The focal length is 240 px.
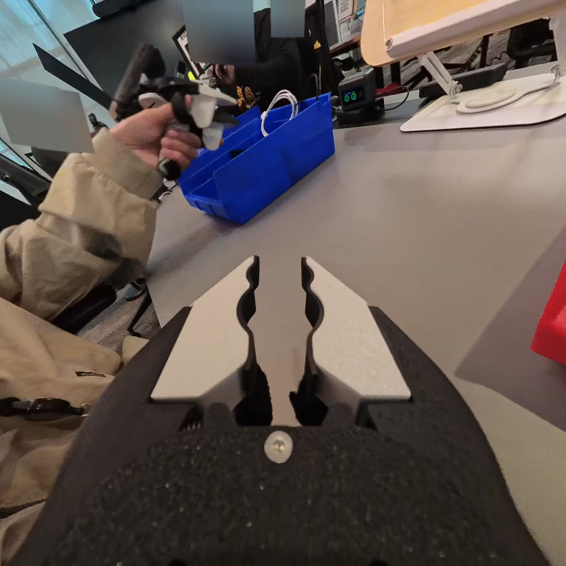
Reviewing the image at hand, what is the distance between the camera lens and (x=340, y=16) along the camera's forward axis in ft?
8.601

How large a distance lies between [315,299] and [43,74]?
5658 millimetres

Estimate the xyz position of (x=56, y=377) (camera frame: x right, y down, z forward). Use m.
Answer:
(-0.240, 0.100, 0.252)

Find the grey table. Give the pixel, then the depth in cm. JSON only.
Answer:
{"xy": [398, 214], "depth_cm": 28.7}

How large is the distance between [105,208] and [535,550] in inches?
18.29

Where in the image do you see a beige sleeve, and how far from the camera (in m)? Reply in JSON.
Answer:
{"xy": [76, 229], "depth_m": 0.341}

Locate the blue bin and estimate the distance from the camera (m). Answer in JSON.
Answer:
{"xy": [276, 165], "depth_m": 0.424}

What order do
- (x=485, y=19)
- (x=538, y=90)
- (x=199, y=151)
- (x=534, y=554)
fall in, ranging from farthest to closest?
(x=199, y=151) > (x=538, y=90) > (x=485, y=19) > (x=534, y=554)

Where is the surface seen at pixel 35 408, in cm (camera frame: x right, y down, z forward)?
(-21.7, 11.0, 20.8)

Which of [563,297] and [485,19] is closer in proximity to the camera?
[563,297]

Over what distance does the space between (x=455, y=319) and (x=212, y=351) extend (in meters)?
0.184

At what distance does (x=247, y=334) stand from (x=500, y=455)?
150mm

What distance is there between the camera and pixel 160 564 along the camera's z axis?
3.6cm

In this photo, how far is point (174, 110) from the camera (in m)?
0.351

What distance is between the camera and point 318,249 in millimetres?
302

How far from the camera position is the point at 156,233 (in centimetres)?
60.6

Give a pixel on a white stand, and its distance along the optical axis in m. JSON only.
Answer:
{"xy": [490, 101], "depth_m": 0.365}

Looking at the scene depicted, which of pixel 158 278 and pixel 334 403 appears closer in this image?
pixel 334 403

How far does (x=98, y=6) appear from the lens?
245.2 centimetres

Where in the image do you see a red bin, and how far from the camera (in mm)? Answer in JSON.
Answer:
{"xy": [551, 330], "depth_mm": 109}

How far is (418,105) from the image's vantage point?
1.666 feet

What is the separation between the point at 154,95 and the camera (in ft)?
1.152

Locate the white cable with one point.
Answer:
(280, 98)
